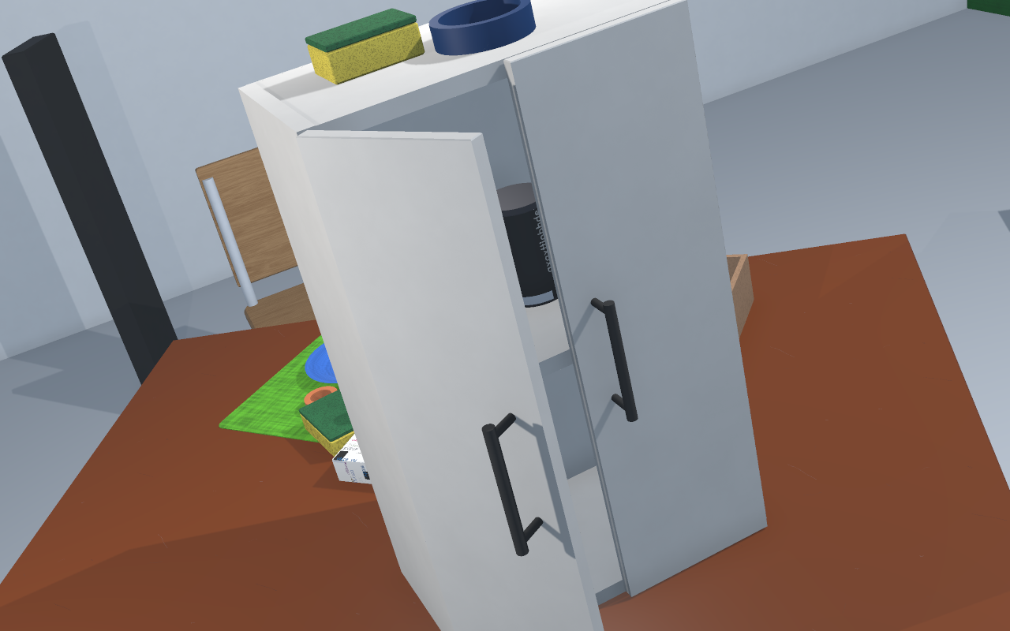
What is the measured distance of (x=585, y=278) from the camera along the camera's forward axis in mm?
1094

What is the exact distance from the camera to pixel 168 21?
4156 millimetres

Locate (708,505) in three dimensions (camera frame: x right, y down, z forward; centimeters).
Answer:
(21.3, 19.9, 125.7)

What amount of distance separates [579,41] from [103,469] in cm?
107.9

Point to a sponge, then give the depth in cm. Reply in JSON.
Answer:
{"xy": [364, 46], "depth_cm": 104.6}

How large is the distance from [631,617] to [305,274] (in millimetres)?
483

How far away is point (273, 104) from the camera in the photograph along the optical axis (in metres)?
1.04

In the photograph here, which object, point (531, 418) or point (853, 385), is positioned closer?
point (531, 418)

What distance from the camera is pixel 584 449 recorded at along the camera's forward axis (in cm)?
143.5

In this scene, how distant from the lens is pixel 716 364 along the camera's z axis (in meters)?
1.20

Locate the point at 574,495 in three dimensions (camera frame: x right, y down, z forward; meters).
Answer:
(0.081, 0.212, 1.409)

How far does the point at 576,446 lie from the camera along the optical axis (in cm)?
142.9

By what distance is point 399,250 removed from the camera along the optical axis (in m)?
0.94

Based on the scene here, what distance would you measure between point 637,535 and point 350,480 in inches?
18.78

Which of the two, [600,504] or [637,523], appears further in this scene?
[600,504]

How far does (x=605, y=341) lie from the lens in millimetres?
1128

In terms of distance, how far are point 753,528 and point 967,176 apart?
2.98 meters

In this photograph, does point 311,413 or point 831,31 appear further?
point 831,31
